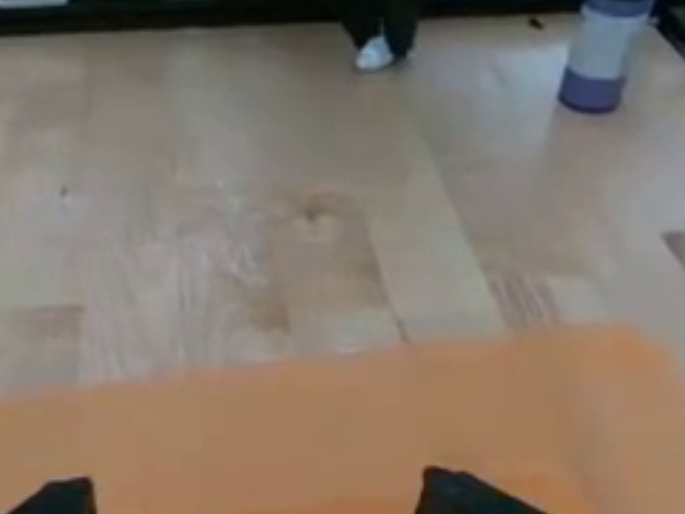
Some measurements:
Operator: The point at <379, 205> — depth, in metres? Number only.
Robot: 0.488
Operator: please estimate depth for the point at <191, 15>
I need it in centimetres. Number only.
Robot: 63.2
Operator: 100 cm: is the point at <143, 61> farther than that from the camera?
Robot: no
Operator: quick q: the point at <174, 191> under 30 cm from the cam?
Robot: no
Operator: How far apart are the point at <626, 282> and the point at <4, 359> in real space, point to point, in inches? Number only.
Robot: 11.2
